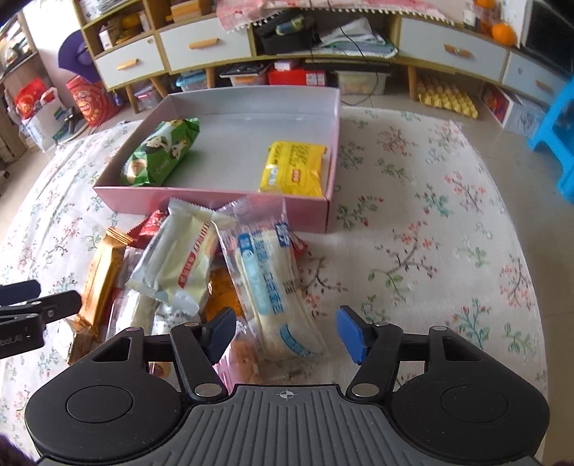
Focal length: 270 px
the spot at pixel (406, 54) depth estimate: 0.707 m
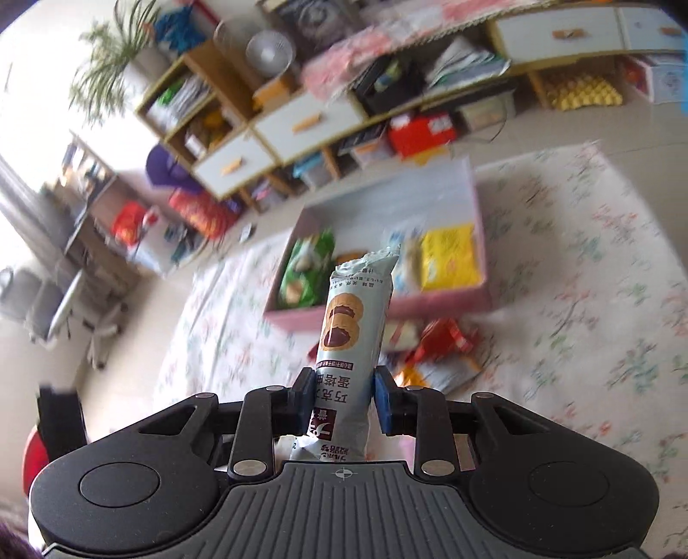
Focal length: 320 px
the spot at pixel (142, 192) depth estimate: 1.649 m
